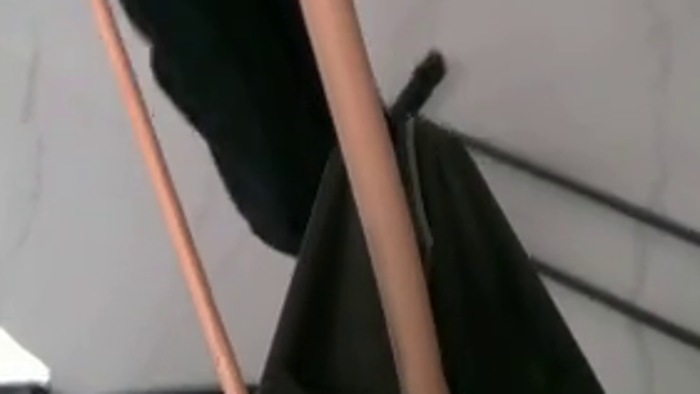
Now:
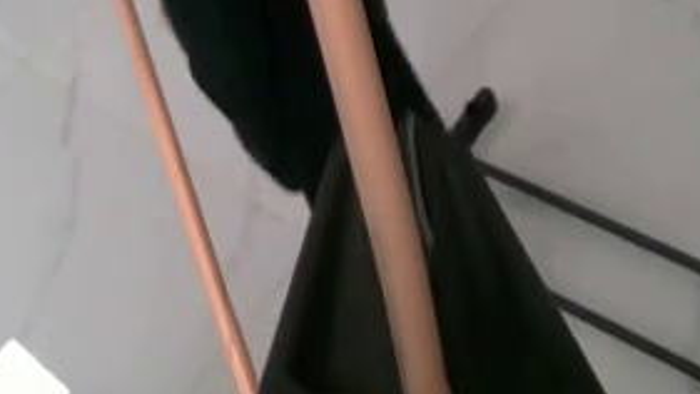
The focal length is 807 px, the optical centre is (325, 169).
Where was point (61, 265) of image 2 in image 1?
[27, 237]
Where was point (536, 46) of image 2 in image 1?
[484, 9]
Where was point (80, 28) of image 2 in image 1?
[40, 6]
